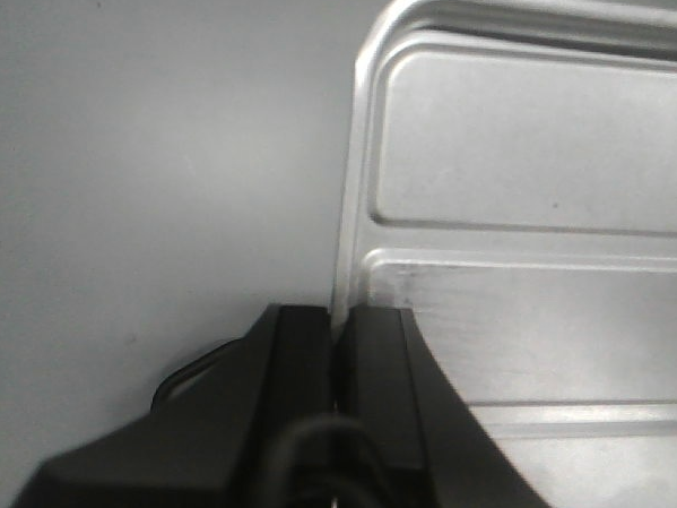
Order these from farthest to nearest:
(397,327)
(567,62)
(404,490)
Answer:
(567,62), (397,327), (404,490)

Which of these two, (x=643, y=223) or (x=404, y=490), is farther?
(x=643, y=223)

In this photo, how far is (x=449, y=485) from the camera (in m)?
0.067

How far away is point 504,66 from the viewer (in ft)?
0.478

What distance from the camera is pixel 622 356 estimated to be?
168 millimetres

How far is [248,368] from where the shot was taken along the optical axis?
0.303 ft

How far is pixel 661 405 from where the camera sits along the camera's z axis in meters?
0.173

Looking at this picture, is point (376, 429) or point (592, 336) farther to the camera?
point (592, 336)

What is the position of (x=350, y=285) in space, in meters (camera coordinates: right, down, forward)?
(0.003, 0.008, 0.144)

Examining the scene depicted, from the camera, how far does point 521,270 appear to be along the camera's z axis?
0.523 feet

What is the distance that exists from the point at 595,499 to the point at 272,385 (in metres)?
0.130

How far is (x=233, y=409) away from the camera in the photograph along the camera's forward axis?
0.078m

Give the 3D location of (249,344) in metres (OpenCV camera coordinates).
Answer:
(-0.016, 0.016, 0.101)

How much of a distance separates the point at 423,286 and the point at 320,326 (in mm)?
53

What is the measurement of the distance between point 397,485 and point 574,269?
0.366ft

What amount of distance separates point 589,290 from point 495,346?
3.2cm

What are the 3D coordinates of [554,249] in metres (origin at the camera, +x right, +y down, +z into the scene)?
(0.062, -0.001, 0.160)

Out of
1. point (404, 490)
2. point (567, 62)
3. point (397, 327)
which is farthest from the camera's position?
point (567, 62)

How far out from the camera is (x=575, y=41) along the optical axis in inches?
5.68

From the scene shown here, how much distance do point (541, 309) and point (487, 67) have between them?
7.0 centimetres

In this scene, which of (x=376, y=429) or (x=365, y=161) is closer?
(x=376, y=429)

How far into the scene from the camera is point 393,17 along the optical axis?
5.19 inches

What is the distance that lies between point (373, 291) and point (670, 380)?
97 millimetres
